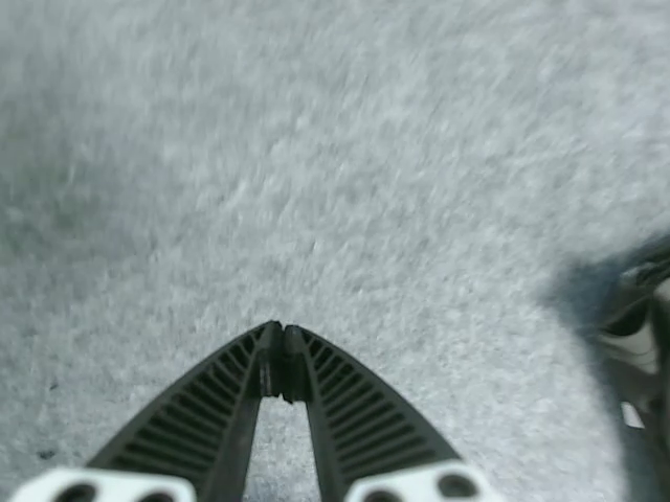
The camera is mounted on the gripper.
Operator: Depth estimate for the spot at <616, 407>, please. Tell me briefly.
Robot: The spot at <616, 407> sits 26.1cm from the camera.
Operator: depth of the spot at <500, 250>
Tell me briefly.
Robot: The camera sees the spot at <500, 250> at a depth of 26.1cm.
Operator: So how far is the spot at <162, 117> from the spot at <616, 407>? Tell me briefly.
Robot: The actual distance between the spot at <162, 117> and the spot at <616, 407> is close to 29.8cm.
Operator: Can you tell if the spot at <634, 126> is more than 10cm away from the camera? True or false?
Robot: true
